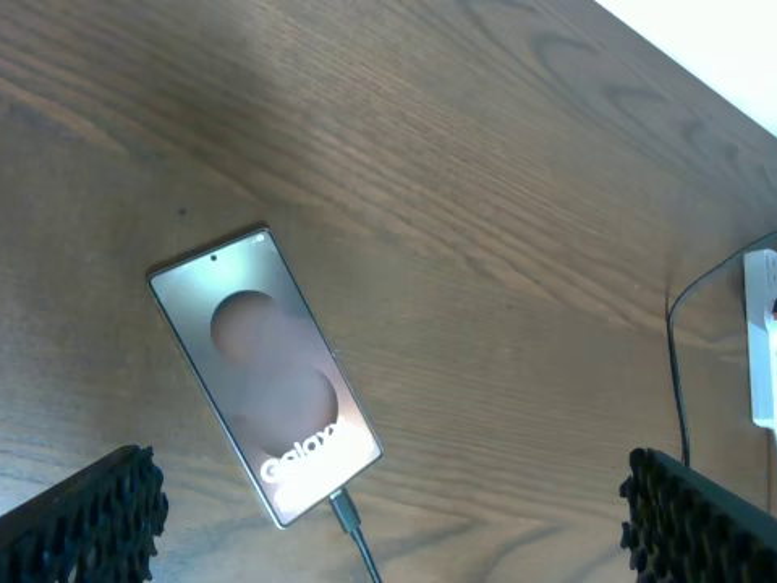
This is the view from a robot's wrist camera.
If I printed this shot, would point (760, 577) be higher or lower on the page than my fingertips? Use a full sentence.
In the shot, point (760, 577) appears lower than the fingertips.
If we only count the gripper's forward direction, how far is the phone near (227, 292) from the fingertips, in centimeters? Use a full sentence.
The along-axis distance from the fingertips to the phone works out to 20.2 cm.
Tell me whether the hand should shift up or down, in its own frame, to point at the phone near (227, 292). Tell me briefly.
Shift down.
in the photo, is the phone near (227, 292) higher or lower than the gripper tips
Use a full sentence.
In the photo, the phone near (227, 292) appears higher than the gripper tips.
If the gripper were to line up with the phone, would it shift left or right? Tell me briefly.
Measured against the claw, the phone lies left.
